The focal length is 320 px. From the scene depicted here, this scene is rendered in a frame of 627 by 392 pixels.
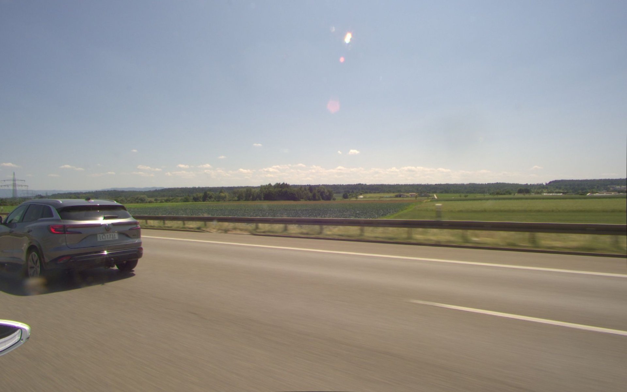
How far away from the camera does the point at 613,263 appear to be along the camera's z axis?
7.98 meters

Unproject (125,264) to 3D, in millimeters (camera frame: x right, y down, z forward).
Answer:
(-3126, 991, 5324)

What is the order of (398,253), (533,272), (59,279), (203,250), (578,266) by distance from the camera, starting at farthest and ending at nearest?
(203,250), (398,253), (578,266), (533,272), (59,279)

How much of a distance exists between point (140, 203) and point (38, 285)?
8.20 ft

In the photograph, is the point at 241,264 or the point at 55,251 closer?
the point at 55,251

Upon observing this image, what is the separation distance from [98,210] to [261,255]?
192 inches

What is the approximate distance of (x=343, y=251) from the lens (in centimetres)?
1025

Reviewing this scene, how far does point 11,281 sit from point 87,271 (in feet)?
10.1

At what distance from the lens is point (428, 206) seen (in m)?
73.2

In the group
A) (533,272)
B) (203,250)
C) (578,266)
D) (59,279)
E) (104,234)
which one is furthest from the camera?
(203,250)

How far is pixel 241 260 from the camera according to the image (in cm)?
869

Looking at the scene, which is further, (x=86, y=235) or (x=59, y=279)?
(x=59, y=279)

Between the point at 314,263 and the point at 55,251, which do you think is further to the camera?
the point at 314,263

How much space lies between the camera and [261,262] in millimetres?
8430

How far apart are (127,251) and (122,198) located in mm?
1056

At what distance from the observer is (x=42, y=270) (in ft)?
20.0

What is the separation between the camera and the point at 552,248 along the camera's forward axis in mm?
9493

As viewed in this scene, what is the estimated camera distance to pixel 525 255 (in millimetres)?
9265

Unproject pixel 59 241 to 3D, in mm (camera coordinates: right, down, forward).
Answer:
(-4345, 641, 5473)

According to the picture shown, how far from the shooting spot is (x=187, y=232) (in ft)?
58.0

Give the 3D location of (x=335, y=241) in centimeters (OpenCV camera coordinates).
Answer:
(86, 153, 1290)

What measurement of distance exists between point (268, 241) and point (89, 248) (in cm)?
820

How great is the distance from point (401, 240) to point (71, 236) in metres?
9.80
